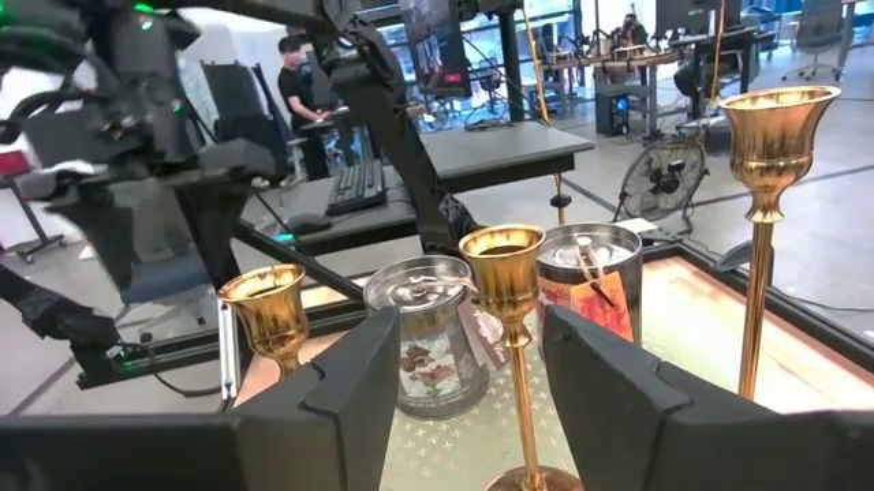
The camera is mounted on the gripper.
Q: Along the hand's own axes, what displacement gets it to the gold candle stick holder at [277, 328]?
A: 0.068 m to the left / 0.029 m down / 0.045 m forward
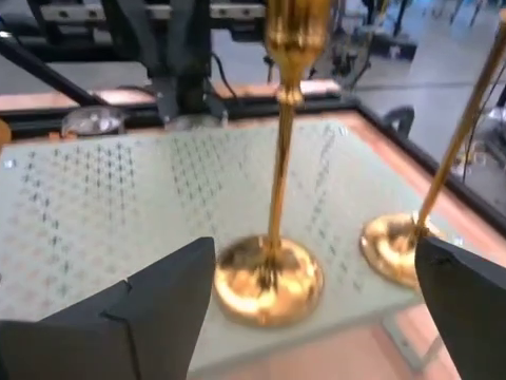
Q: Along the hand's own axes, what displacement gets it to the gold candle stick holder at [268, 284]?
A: 0.020 m to the left / 0.058 m down / 0.062 m forward
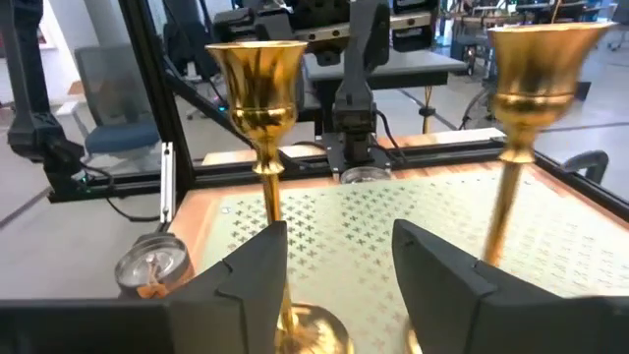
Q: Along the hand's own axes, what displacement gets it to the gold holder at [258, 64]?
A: 0.025 m to the left / 0.054 m up / 0.002 m back
